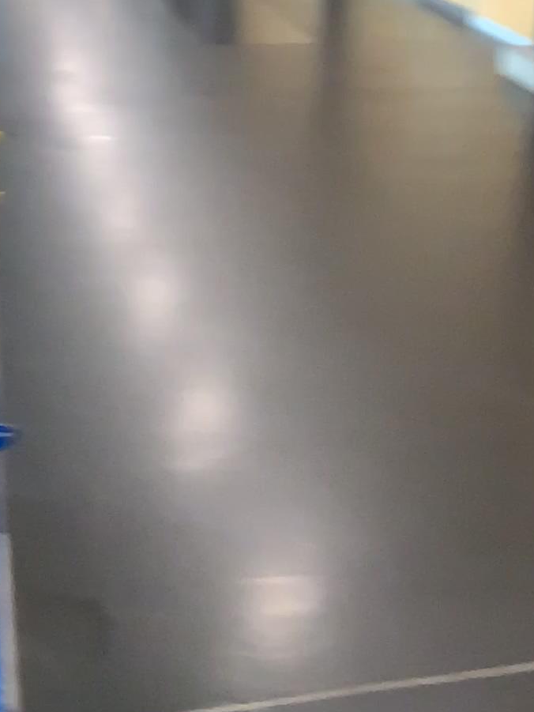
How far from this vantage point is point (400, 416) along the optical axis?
3.28m

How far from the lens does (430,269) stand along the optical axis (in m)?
4.15

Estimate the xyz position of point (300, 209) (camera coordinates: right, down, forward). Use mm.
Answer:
(124, -541, 4606)

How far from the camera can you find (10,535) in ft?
8.71

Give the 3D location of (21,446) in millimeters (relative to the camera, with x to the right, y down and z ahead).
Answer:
(-588, 215, 3030)

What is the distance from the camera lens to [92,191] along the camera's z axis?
15.4ft

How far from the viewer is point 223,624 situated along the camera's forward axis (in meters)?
2.51

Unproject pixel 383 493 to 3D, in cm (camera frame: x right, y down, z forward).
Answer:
(27, 32, 295)

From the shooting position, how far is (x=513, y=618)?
256cm

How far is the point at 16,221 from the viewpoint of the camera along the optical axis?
4378mm

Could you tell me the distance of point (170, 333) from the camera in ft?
12.0

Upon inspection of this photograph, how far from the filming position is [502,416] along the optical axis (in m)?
3.30
